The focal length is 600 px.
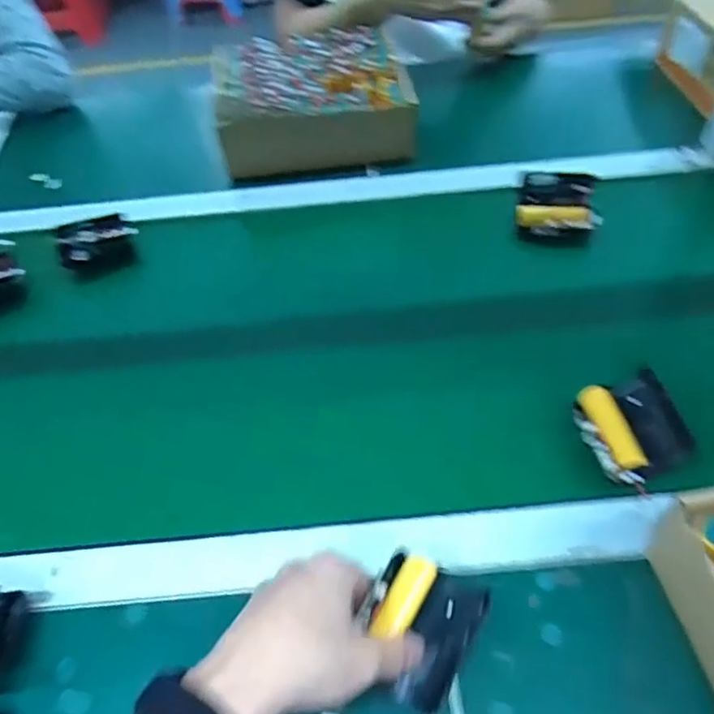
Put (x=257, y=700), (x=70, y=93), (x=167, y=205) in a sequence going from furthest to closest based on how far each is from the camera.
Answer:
(x=70, y=93)
(x=167, y=205)
(x=257, y=700)

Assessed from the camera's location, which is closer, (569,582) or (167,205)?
(569,582)

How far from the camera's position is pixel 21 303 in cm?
62.9

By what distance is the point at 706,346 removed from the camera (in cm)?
87.8

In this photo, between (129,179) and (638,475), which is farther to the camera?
(129,179)

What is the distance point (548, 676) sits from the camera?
375mm

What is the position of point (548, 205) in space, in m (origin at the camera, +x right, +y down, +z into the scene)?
(0.206, -0.163, 0.649)

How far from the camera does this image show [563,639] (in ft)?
1.262

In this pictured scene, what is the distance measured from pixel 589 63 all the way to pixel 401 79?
415 mm

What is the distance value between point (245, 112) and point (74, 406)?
0.420 meters

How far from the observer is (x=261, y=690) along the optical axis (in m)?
0.263

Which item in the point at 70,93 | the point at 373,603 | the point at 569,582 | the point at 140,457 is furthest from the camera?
the point at 70,93

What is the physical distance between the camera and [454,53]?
898 millimetres

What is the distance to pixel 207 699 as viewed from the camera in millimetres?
259

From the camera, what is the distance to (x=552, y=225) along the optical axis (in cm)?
63.7

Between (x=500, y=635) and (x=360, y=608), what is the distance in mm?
99

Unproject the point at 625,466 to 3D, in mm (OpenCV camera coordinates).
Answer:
(199, 81, 446)

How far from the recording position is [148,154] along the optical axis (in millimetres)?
993

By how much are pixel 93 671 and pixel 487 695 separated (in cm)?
25.3

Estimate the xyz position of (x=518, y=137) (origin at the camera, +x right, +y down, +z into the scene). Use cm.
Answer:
(27.8, -37.9, 103.6)

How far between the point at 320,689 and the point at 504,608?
0.161m

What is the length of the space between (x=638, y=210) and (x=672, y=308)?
0.547ft
